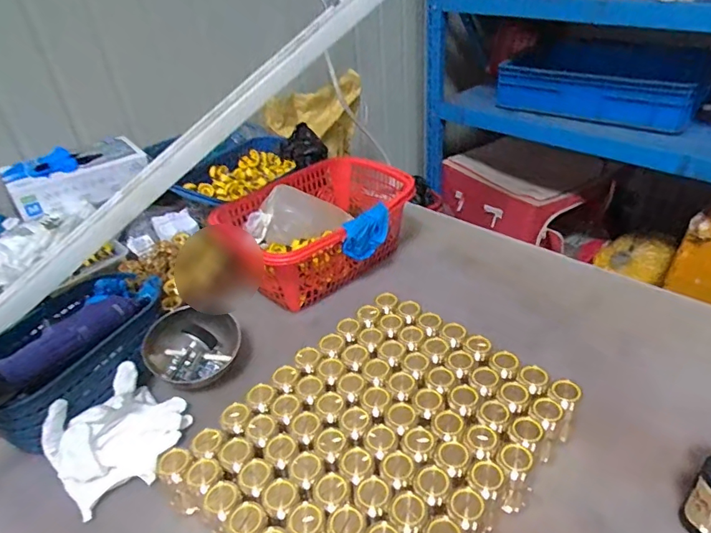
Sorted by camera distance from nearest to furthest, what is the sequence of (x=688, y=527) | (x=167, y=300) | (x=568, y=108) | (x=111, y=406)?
1. (x=688, y=527)
2. (x=111, y=406)
3. (x=167, y=300)
4. (x=568, y=108)

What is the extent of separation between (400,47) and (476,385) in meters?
1.214

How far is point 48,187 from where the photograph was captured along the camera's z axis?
776mm

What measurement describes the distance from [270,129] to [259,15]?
51.8 centimetres

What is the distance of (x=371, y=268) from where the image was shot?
74.5 centimetres

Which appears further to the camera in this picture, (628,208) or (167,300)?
(628,208)

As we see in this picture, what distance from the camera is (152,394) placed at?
594 mm

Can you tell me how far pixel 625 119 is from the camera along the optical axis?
1.243m

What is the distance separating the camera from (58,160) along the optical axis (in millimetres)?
878

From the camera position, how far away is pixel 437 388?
0.502 metres

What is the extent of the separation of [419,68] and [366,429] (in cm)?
133.8

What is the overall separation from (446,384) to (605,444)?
0.169 m

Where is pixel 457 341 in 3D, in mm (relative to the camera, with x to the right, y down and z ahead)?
(112, 83, 550)

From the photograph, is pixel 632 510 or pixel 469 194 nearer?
pixel 632 510

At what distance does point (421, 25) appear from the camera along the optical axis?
1.466 m

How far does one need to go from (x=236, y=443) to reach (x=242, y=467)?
2.3 centimetres

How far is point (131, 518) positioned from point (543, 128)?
1315 millimetres

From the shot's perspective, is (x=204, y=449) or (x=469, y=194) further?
(x=469, y=194)

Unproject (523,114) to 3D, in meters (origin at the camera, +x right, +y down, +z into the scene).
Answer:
(0.471, -0.426, 1.391)

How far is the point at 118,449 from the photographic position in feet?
1.673

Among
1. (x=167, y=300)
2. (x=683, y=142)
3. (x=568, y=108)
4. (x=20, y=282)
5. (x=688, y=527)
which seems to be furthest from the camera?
(x=568, y=108)

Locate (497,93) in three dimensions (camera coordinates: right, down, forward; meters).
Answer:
(0.399, -0.487, 1.395)

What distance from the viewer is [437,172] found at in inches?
64.08
